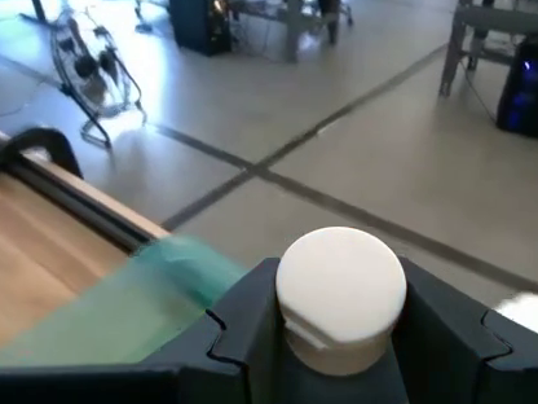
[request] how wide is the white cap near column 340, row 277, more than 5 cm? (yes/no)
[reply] No
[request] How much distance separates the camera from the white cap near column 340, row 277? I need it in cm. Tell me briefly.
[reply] 8 cm.
